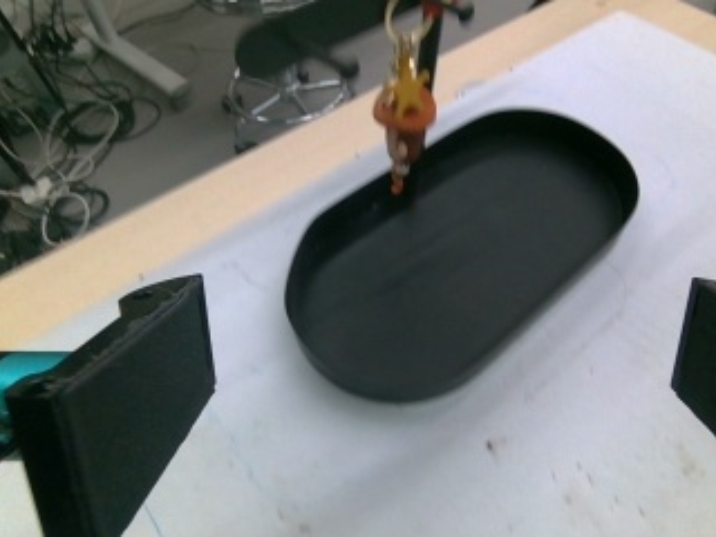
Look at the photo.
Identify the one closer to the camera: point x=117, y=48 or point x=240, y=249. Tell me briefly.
The closer one is point x=240, y=249.
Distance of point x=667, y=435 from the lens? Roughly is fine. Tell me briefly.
The camera is 0.28 m from point x=667, y=435.
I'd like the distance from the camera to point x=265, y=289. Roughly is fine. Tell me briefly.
Around 0.35 m.
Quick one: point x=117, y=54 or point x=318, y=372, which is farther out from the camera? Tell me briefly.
I think point x=117, y=54.
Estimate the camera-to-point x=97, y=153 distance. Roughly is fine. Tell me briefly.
1.36 m, roughly.
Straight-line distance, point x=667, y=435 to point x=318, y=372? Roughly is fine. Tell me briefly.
0.22 m or so.
